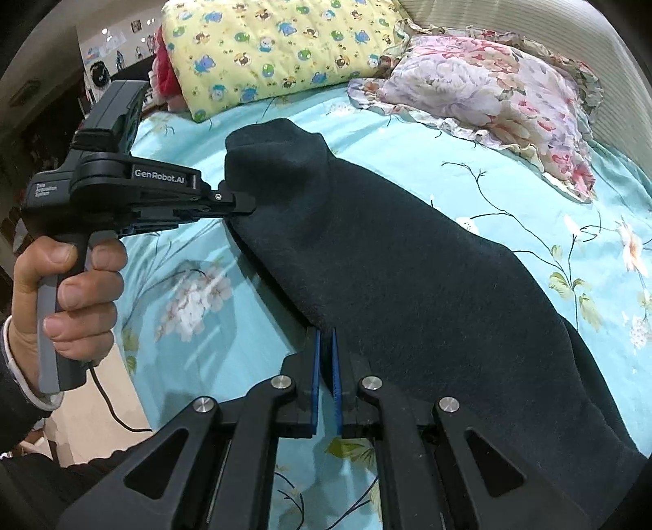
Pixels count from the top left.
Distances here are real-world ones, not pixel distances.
<question>What's the spatial distance between the spot at x=361, y=153 and the spot at x=484, y=151? No need to be exact.</question>
<answer>0.18 metres</answer>
<question>Any dark pants in view? Answer yes or no.</question>
<answer>yes</answer>
<question>Taking depth into account, what's the distance between the spot at x=483, y=371 and the spot at x=144, y=387? No need to be exact.</question>
<answer>0.24 metres</answer>
<question>Which is nearer to the camera, would you say: the turquoise flowered sheet at x=196, y=326 or the spot at x=145, y=278? If it isn't there, say "skip".</question>
<answer>the turquoise flowered sheet at x=196, y=326</answer>
